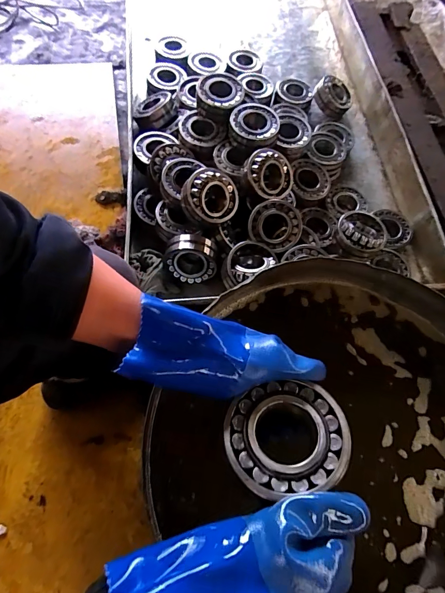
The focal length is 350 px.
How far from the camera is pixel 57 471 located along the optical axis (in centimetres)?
68.7

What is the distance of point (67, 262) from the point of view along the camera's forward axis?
31.0 centimetres

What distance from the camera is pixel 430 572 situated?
0.449 meters

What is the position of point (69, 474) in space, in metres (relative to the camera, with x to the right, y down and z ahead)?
(-0.299, 0.349, 0.687)

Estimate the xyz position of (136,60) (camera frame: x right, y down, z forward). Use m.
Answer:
(-0.250, -0.691, 1.027)

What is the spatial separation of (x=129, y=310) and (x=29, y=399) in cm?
55.2

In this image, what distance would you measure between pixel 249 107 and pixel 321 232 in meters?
0.308

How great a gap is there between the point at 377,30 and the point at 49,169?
1.078 metres

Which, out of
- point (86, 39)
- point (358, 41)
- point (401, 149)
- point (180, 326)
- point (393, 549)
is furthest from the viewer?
point (86, 39)

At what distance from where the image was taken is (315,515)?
0.897 ft

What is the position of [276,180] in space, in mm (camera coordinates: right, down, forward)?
(111, -241, 727)

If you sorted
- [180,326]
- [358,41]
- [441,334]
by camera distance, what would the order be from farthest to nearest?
[358,41]
[441,334]
[180,326]

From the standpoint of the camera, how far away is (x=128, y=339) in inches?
13.00

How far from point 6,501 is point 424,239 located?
99.4cm

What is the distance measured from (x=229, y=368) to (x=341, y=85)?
89.6 centimetres

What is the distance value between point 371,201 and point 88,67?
95.1 cm

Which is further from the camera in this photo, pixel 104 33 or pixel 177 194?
pixel 104 33

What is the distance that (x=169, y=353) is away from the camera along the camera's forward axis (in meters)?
0.316

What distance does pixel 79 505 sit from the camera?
0.668 m

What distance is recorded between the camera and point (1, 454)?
0.694 meters

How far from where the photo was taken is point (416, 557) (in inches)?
17.89

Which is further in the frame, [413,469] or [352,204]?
[352,204]

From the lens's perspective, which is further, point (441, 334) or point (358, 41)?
point (358, 41)
